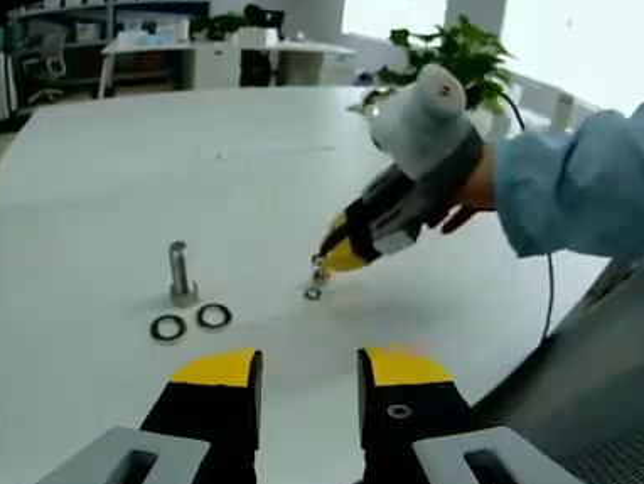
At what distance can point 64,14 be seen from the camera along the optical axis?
335.7 centimetres

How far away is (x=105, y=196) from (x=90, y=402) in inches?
14.18

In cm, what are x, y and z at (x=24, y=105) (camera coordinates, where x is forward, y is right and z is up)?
(311.4, -380.4, 158.3)

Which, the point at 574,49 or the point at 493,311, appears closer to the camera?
the point at 493,311

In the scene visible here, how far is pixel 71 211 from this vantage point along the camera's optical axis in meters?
0.438

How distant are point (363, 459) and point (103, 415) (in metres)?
0.208

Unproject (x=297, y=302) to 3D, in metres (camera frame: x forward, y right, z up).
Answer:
(0.377, -0.025, -0.065)

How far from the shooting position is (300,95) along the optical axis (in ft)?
3.829

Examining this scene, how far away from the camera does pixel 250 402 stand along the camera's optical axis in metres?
0.083

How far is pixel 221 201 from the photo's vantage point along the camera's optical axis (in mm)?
523

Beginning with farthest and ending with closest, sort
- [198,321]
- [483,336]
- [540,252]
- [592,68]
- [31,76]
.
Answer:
[31,76] > [592,68] > [483,336] > [198,321] > [540,252]

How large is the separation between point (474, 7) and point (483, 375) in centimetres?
303.5

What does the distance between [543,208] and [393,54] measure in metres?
3.766

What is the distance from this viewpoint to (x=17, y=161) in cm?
53.5

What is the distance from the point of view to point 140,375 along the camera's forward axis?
0.885 feet

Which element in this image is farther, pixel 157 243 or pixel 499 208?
pixel 157 243

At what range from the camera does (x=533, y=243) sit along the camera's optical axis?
0.252m

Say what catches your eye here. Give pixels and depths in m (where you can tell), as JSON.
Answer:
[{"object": "short threaded steel stud", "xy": [181, 270], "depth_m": 0.327}, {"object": "plant", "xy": [459, 59], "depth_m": 0.876}, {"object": "white table", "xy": [80, 203], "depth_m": 0.461}, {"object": "blue sleeve", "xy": [636, 169]}]
